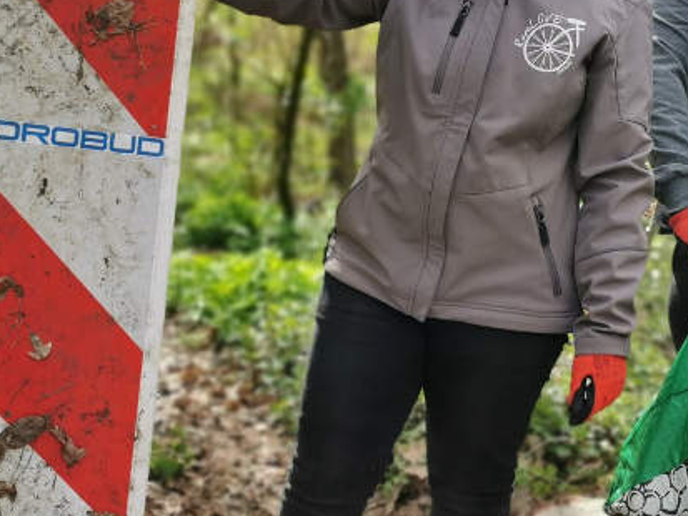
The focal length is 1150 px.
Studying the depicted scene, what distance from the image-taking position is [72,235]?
1.99m

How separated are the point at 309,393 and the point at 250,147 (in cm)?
639

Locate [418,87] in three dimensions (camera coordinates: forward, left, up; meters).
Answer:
(2.31, -0.15, 0.35)

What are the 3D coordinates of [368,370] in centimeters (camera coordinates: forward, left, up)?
(242, -5, -23)

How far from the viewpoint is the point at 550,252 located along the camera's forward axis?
233 centimetres

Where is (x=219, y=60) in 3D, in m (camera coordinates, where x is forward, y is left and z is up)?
(8.82, 0.94, 1.50)

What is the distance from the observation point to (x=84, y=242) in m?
2.00

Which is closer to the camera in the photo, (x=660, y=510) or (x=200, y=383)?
(x=660, y=510)

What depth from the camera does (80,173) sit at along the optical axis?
6.49 feet

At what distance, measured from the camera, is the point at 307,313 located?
17.6ft

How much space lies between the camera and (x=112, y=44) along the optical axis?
195 cm

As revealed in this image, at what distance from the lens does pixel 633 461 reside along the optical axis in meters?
2.58

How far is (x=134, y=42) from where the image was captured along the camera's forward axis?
76.9 inches

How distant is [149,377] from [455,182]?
0.70 metres

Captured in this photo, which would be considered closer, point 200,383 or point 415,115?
point 415,115

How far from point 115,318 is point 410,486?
2292 mm

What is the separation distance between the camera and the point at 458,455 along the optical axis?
2.49 metres

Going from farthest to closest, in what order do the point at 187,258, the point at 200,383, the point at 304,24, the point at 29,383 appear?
the point at 187,258 → the point at 200,383 → the point at 304,24 → the point at 29,383

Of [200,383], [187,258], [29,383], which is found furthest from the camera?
[187,258]

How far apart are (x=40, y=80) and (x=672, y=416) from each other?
1534mm

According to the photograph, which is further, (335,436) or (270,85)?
(270,85)

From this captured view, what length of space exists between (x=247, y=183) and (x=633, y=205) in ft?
22.0

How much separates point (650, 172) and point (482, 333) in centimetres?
49
